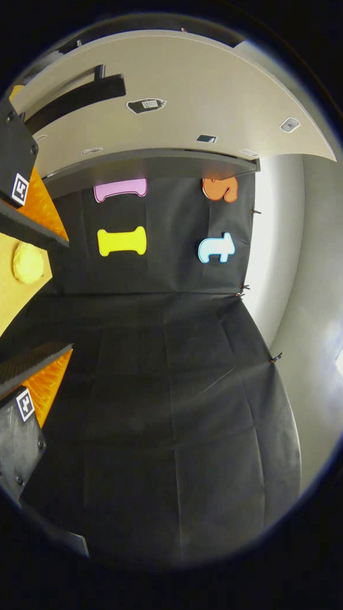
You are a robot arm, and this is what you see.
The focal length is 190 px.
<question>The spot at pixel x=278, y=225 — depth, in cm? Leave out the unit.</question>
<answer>97.9</answer>
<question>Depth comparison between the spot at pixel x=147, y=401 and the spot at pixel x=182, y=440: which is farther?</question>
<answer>spot at pixel x=147, y=401</answer>
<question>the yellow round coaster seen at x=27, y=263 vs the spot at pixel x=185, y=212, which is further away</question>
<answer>spot at pixel x=185, y=212</answer>
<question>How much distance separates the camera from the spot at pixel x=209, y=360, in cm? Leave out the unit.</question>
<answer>71.3</answer>
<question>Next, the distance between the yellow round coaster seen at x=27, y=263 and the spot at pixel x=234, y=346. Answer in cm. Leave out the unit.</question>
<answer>96.1</answer>
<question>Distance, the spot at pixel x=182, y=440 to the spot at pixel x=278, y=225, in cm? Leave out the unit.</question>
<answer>131.4</answer>
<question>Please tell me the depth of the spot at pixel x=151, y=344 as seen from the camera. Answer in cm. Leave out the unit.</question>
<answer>75.3</answer>
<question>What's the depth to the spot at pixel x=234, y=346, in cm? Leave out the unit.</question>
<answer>78.5</answer>
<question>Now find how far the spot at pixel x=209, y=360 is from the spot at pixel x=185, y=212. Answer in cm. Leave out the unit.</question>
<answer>66.2</answer>
